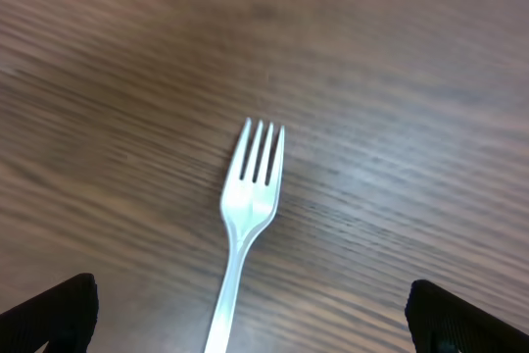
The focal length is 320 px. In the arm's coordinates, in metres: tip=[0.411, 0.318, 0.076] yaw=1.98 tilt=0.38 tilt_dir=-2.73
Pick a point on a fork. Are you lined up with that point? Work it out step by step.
Fork: pixel (249, 202)
Where the gripper would land: (252, 234)
Gap right in the image: about -0.001 m
Gap up in the image: about 0.017 m
Image right, in the arm's axes = (cos(yaw), sin(yaw)) = (cos(1.98), sin(1.98)) = (-0.398, 0.917)
Image up, in the arm's axes = (-sin(yaw), cos(yaw)) = (-0.917, -0.398)
Move = gap right * image right + gap up * image up = -0.001 * (-0.398, 0.917) + 0.017 * (-0.917, -0.398) = (-0.015, -0.008) m
Goal = tip + move = (0.411, 0.318) + (-0.015, -0.008) = (0.396, 0.310) m
Length of the move = sqrt((-0.015)^2 + (-0.008)^2) = 0.017 m
Lined up (within 0.02 m)? 0.017 < 0.02, so yes
